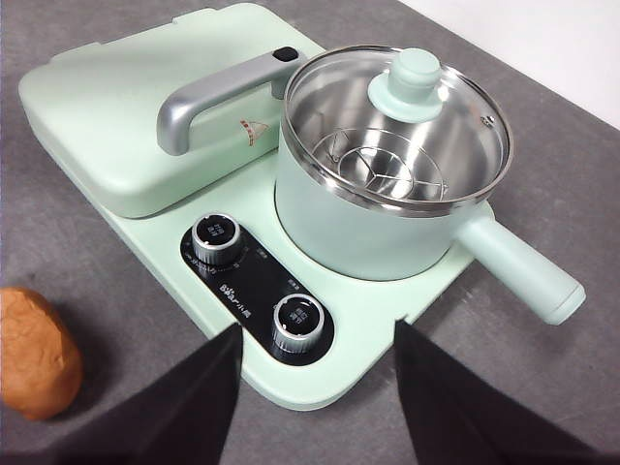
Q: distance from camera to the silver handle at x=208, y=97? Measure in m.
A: About 0.312 m.
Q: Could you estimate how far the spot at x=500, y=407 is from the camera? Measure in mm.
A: About 77 mm.
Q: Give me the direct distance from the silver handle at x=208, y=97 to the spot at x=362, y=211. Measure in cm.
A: About 14.3 cm.
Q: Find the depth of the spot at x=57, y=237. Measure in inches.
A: About 14.5 in.
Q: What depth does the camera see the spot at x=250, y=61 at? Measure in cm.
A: About 33.9 cm.
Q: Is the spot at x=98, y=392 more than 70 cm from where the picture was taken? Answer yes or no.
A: No.
